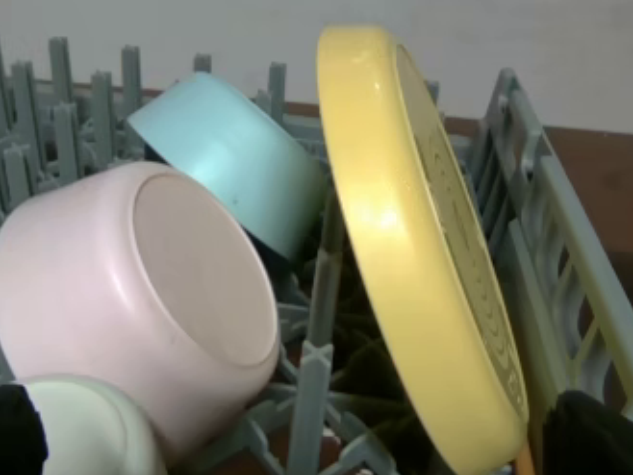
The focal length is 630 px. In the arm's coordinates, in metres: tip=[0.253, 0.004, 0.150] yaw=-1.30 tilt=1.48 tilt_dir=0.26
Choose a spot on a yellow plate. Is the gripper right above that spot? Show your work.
Yellow plate: pixel (410, 216)
Where the gripper would land: below the image
Offset right in the image: about 0.035 m
Offset up in the image: about 0.084 m
Image right, in the arm's axes = (cos(yaw), sin(yaw)) = (cos(-1.30), sin(-1.30)) = (0.267, -0.964)
Image up, in the arm's axes = (-sin(yaw), cos(yaw)) = (0.964, 0.267)
Move = offset right * image right + offset up * image up = 0.035 * (0.267, -0.964) + 0.084 * (0.964, 0.267) = (0.090, -0.011) m
New position = tip + move = (0.253, 0.004) + (0.090, -0.011) = (0.343, -0.007) m
Length of the move = sqrt(0.090^2 + (-0.011)^2) = 0.091 m
Lined up (within 0.02 m)? 0.091 >= 0.02, so no
